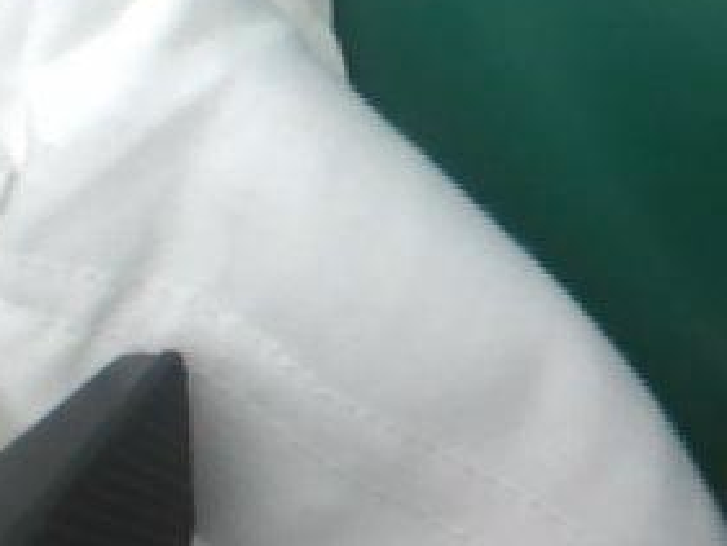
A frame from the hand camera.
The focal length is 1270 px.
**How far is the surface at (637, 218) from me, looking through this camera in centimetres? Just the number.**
13.9

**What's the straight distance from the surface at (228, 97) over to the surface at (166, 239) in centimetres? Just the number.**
1.5

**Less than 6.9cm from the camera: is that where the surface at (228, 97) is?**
no

